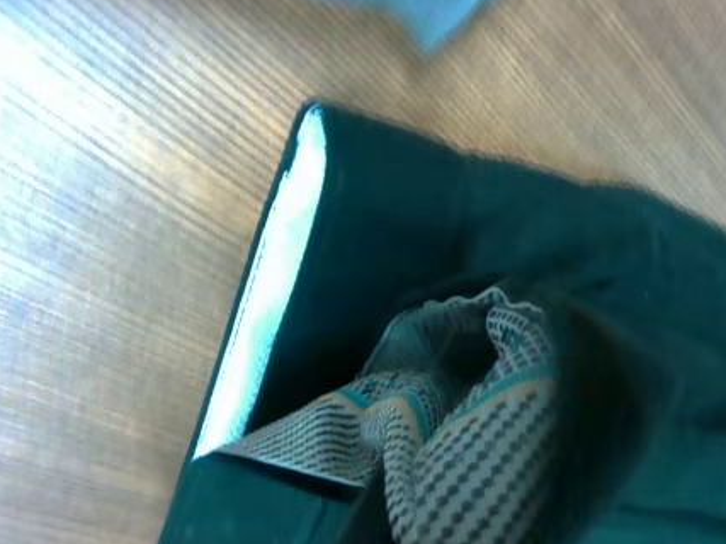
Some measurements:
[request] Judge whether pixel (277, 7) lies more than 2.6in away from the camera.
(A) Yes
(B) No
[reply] A
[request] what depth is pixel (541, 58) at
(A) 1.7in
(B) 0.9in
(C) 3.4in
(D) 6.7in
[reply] D
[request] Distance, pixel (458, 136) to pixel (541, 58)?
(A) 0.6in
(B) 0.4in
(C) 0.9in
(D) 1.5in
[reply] D
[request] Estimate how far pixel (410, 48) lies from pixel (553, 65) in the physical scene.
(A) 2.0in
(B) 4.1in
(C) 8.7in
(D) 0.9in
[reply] A
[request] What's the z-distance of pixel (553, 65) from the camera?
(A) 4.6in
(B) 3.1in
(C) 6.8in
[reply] C
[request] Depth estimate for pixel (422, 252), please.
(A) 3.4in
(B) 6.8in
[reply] B
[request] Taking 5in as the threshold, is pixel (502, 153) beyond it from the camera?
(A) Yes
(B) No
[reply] A
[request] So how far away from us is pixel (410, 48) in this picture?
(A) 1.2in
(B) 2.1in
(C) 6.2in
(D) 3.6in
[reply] C
